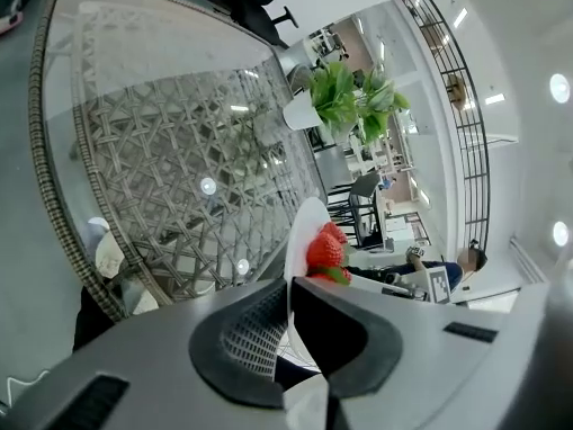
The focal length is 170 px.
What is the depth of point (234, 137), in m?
0.310
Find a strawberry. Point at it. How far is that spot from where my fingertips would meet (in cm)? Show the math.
Where the fingertips would meet: pixel (298, 274), depth ≈ 11.0 cm
Strawberry: pixel (323, 251), depth ≈ 13.5 cm
Forward = object depth − fingertip depth = 13.5 − 11.0 = 2.5 cm
Right of the fingertips ≈ 2.3 cm
Down from the fingertips ≈ -0.8 cm
Straight-line distance = √(forward² + right² + down²) = √(2.5² + 2.3² + (-0.8)²) = 3.5 cm
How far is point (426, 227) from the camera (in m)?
4.168
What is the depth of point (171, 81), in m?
0.205
